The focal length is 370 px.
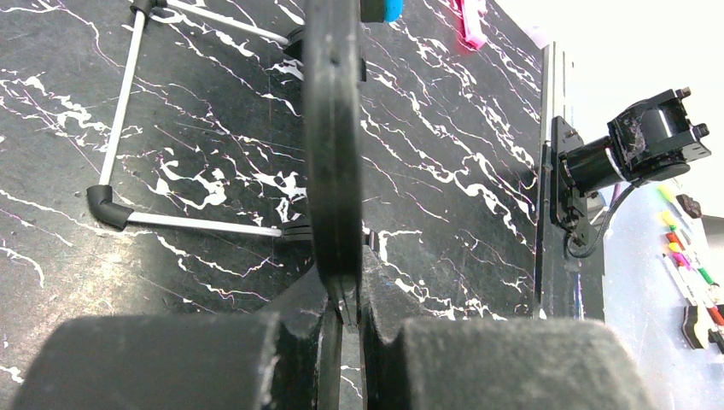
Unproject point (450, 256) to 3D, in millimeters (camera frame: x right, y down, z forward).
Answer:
(83, 42, 324)

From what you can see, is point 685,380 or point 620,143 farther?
point 685,380

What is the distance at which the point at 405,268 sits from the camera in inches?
11.45

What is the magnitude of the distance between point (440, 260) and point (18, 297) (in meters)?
0.271

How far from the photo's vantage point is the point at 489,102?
45.5cm

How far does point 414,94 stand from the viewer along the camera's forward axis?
0.373 m

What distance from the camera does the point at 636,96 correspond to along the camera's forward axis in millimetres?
688

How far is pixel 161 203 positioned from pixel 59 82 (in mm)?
84

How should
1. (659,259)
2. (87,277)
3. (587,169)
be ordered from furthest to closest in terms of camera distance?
(659,259) > (587,169) > (87,277)

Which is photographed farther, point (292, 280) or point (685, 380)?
point (685, 380)

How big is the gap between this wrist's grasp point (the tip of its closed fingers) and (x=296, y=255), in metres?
0.101

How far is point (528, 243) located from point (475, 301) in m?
0.120

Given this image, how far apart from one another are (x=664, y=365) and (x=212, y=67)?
0.642 meters

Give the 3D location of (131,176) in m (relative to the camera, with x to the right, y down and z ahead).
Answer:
(-0.123, -0.018, 0.202)

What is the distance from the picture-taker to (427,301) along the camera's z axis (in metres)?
0.292

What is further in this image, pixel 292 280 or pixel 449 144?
pixel 449 144

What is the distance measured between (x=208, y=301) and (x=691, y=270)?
81.2 cm

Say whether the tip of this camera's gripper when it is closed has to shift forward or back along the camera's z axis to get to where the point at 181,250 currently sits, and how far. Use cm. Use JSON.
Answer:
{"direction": "forward", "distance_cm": 5.5}

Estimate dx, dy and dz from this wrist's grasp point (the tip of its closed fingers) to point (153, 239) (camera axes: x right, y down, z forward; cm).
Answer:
(-10.7, -0.2, 4.9)

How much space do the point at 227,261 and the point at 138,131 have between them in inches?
3.60

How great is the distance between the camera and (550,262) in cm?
41.4

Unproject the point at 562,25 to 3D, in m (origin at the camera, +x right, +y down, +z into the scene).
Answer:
(0.351, -0.312, 0.620)

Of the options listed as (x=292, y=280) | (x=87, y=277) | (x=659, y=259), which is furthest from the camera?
(x=659, y=259)

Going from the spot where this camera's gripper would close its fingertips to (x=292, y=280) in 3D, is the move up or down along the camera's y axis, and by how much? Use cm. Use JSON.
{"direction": "down", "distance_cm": 2.7}

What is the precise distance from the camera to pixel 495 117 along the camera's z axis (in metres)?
0.450

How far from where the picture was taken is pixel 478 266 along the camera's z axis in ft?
1.118

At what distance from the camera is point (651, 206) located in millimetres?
664
